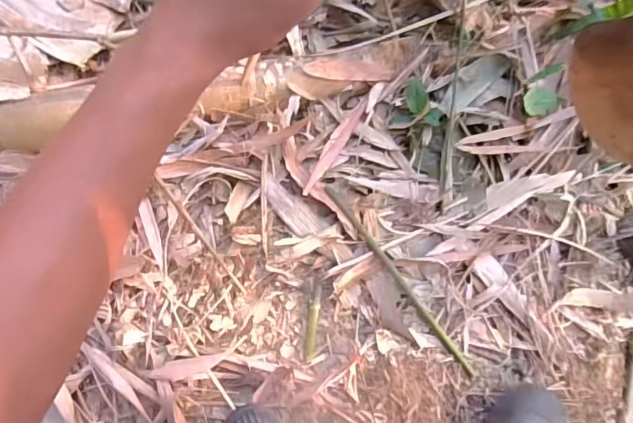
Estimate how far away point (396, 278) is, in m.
0.640
